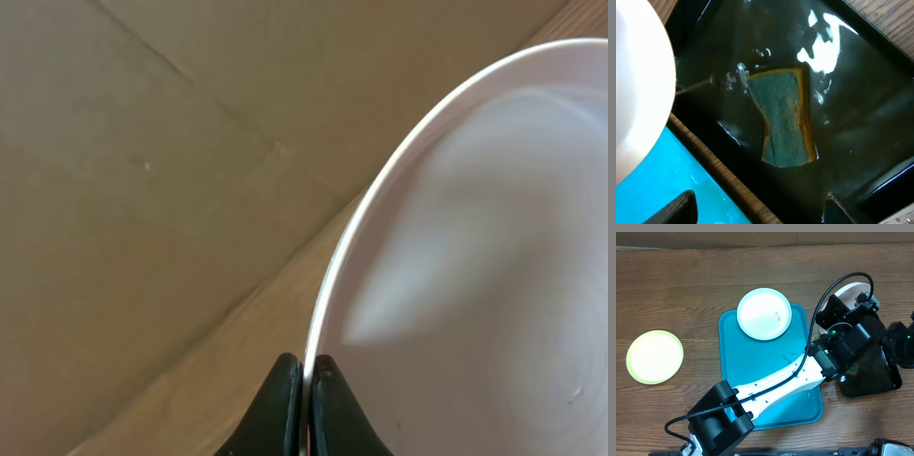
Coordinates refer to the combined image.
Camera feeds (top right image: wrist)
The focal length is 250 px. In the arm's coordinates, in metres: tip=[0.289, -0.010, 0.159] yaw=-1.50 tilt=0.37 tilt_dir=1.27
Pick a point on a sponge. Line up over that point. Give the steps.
Sponge: at (784, 116)
Spot straight below the gripper: (816, 105)
Gap right in the image: about -0.027 m
Gap up in the image: about -0.009 m
Image right, in the arm's axes = (cos(yaw), sin(yaw)) = (cos(-1.50), sin(-1.50)) = (0.071, -0.997)
Image up, in the arm's axes = (-sin(yaw), cos(yaw)) = (0.997, 0.071)
Move = gap right * image right + gap up * image up = -0.027 * (0.071, -0.997) + (-0.009) * (0.997, 0.071) = (-0.011, 0.026) m
Goal = tip + move = (0.289, -0.010) + (-0.011, 0.026) = (0.278, 0.016) m
Distance to move = sqrt((-0.011)^2 + 0.026^2) = 0.028 m
Lined up before the move (within 0.02 m)? 0.028 >= 0.02, so no
